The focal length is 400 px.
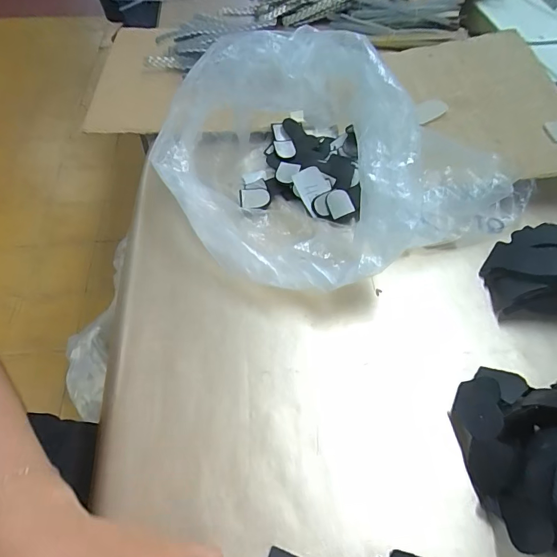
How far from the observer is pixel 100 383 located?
91.6 cm

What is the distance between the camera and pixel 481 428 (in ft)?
0.94

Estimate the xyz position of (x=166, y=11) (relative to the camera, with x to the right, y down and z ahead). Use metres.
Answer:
(-0.227, -0.540, 0.814)

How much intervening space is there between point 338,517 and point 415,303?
0.630 feet

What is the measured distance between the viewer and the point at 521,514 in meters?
0.25

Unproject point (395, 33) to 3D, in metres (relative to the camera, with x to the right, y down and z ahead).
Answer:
(0.187, -0.391, 0.641)

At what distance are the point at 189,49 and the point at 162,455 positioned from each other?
0.52m

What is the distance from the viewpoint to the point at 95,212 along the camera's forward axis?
143.9 centimetres

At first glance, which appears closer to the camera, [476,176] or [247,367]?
[247,367]

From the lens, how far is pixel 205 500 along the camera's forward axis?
0.27 meters

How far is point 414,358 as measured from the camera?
1.121 feet

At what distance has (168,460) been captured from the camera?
0.946 ft

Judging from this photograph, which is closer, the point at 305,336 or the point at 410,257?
the point at 305,336

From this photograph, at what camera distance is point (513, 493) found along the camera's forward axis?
0.26m

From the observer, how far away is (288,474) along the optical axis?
285mm

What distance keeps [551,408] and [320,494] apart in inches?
6.55

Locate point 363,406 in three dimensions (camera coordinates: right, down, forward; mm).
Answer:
(67, 101, 316)

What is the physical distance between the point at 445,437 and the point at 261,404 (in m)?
0.14

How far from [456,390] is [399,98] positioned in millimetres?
235

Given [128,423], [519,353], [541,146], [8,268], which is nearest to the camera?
[128,423]

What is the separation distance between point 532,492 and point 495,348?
0.393 feet

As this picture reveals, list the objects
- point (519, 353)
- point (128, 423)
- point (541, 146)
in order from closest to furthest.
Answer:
1. point (128, 423)
2. point (519, 353)
3. point (541, 146)

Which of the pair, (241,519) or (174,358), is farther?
(174,358)
